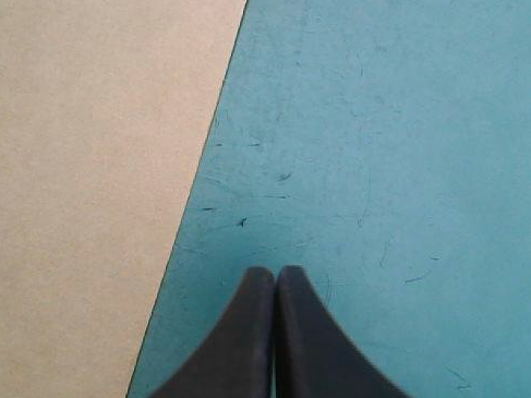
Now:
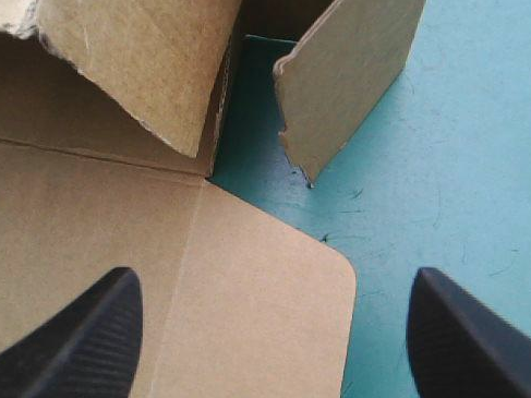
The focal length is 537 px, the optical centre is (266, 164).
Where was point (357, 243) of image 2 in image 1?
[275, 232]
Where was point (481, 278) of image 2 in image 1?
[397, 283]
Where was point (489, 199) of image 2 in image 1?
[419, 201]
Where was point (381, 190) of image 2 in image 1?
[309, 177]
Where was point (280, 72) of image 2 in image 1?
moved
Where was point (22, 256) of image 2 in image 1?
out of view
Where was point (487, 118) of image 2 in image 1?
[433, 114]
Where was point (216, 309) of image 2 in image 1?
[110, 287]
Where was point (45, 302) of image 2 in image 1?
out of view
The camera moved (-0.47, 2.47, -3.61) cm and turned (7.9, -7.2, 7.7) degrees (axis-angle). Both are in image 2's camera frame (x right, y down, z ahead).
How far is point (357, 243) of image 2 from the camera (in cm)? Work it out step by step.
Same point in image 1: (275, 232)
Lens distortion: small
With the camera's turn undone = (275, 232) rotated by (-7.9, 7.2, -7.7) degrees = (359, 304)
Shift in y = 304 - 243 = 61 px
Pixels from centre = 304 - 164 = 140 px
Depth = (focal length · move down - pixels from centre · move ahead) / shift = (537 · 2.47 - 140 · (-3.61)) / 61 = (1326.39 - (-505.4)) / 61 = 1831.79 / 61 = 30.0 cm
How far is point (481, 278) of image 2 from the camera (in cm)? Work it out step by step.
Same point in image 1: (397, 283)
Lens distortion: small
With the camera's turn undone = (397, 283) rotated by (-7.9, 7.2, -7.7) degrees = (500, 345)
Shift in y = 345 - 278 = 67 px
Pixels from centre = 345 - 164 = 181 px
Depth = (focal length · move down - pixels from centre · move ahead) / shift = (537 · 2.47 - 181 · (-3.61)) / 67 = (1326.39 - (-653.41)) / 67 = 1979.8 / 67 = 29.5 cm
